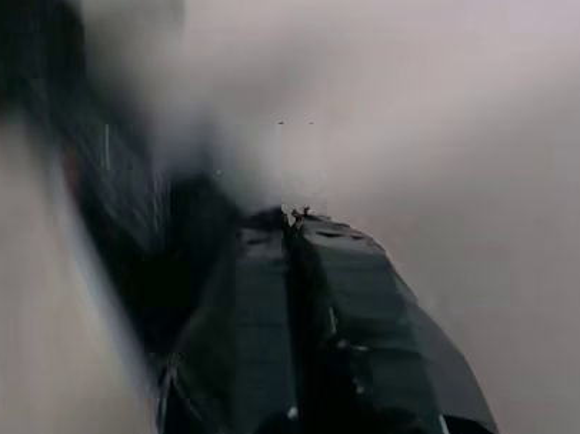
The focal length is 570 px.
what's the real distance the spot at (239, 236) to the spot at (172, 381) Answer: 2.6 cm
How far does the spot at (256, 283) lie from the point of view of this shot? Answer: 6.9 cm
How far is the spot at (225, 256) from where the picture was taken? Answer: 7.7 cm
